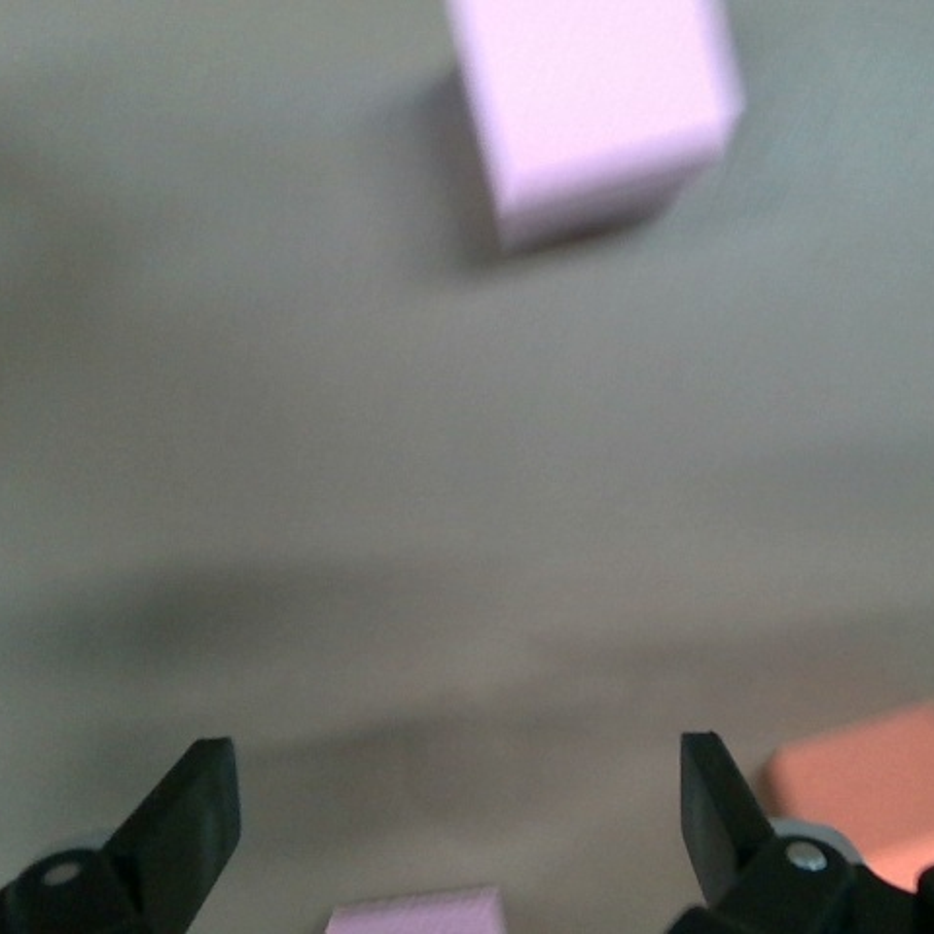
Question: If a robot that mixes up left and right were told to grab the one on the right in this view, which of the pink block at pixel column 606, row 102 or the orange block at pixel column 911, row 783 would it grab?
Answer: the pink block

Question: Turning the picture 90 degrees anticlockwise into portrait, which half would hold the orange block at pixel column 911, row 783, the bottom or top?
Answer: top

